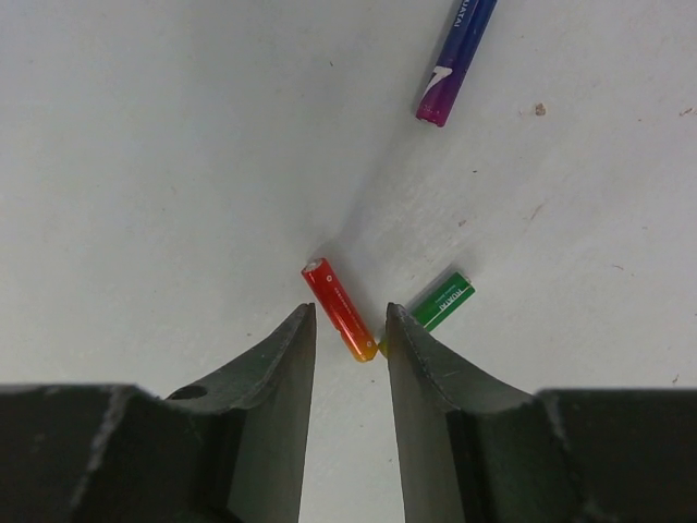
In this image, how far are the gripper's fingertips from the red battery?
0.8 cm
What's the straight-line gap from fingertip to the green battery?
3.7 cm
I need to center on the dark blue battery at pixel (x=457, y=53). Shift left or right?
right
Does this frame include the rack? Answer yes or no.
no
